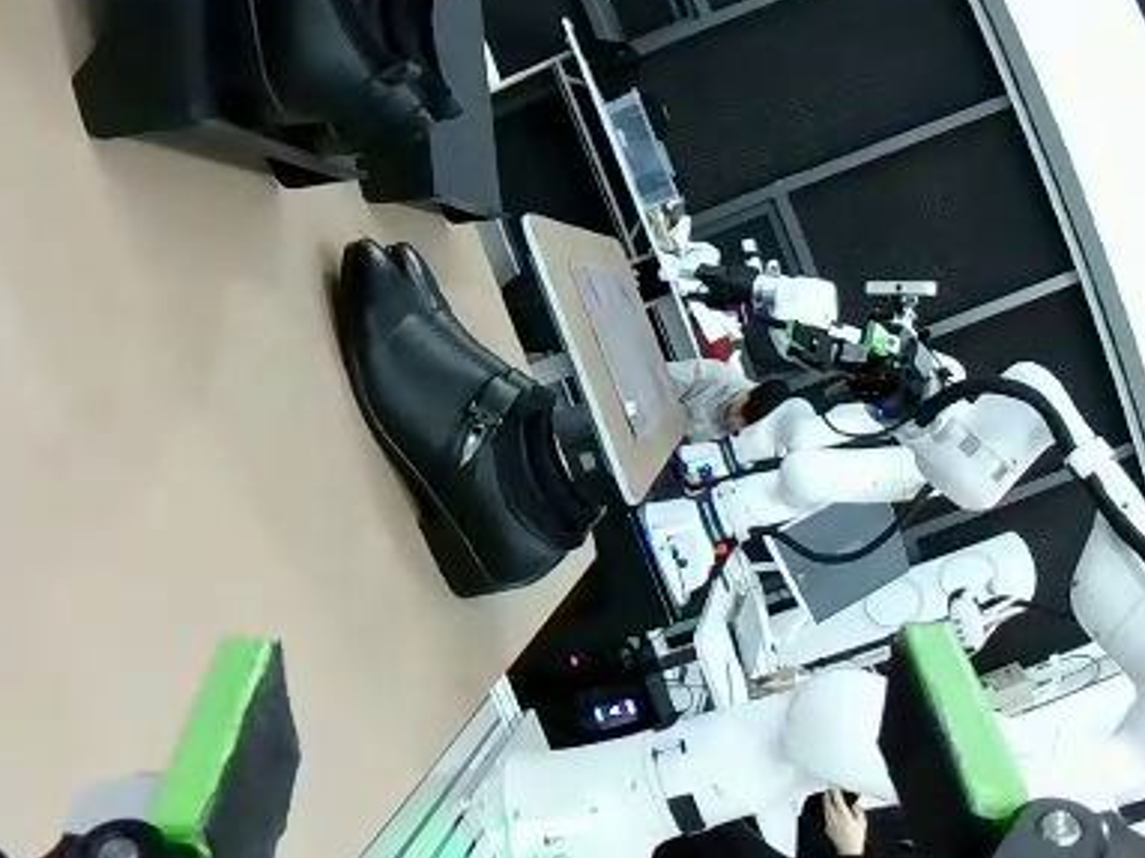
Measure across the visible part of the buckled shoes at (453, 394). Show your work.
Real span ≈ 25.7 cm
Endpoints: (381, 250), (543, 573)
Apparent span = √((543 - 381)² + (573 - 250)²) = 361 px
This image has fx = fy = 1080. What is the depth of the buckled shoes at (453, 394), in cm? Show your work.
Depth = focal length × real span / apparent span = 1080 × 25.7 / 361 = 76.9 cm
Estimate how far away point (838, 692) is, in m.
0.916
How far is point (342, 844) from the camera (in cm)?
49.4
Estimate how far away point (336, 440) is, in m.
0.671
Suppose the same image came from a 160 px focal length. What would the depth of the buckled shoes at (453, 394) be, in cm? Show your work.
Depth = focal length × real span / apparent span = 160 × 25.7 / 361 = 11.4 cm
